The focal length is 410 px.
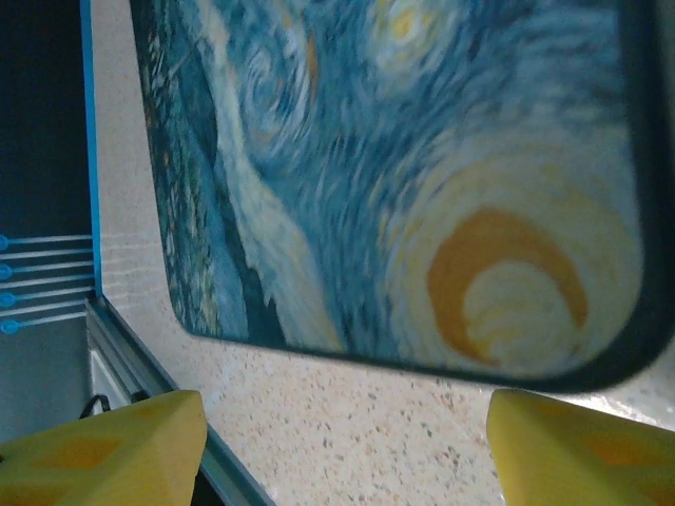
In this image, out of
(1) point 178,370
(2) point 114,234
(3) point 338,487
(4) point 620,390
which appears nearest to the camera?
(4) point 620,390

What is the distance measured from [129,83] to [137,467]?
0.37 m

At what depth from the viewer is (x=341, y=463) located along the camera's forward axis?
0.20 metres

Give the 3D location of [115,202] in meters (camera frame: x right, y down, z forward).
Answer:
(-0.228, -0.056, 0.419)

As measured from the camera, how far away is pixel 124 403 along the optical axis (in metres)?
0.48

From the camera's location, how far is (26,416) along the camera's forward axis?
55.0cm

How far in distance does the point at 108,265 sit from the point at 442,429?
436 millimetres

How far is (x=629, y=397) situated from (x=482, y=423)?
1.81 inches

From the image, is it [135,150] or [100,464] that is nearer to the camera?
[100,464]

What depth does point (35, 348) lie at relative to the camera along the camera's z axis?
0.54 metres

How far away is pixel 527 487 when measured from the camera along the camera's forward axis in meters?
0.07

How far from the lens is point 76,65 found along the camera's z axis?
0.48 metres

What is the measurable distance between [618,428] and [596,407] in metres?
0.05

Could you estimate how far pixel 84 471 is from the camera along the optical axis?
0.201ft

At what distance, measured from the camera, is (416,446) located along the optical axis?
6.30 inches

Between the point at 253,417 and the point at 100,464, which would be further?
the point at 253,417

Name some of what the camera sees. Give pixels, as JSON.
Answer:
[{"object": "lid", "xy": [422, 158]}]

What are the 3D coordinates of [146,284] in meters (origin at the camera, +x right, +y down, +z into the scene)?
(-0.176, 0.024, 0.375)
